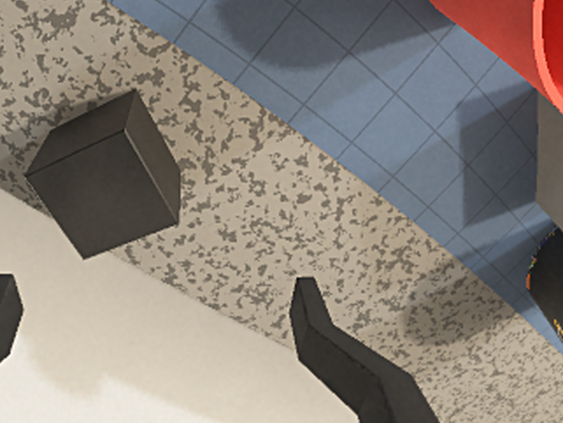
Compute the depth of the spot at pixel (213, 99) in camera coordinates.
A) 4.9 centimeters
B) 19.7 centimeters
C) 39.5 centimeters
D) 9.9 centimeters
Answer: B) 19.7 centimeters
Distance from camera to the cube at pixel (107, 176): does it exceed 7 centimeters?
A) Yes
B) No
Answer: A) Yes
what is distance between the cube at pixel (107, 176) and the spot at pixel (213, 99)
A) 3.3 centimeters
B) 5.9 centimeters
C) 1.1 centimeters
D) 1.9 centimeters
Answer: B) 5.9 centimeters
